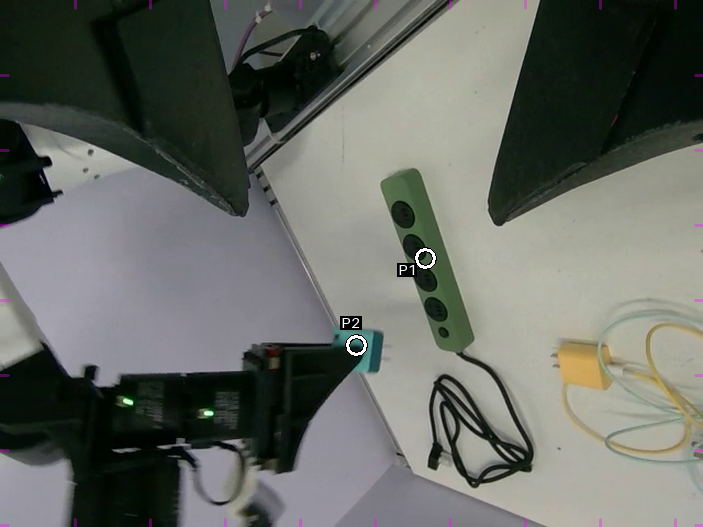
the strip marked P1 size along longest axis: 9.8 inches
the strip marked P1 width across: 2.0 inches
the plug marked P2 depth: 16.3 inches
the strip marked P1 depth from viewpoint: 21.4 inches
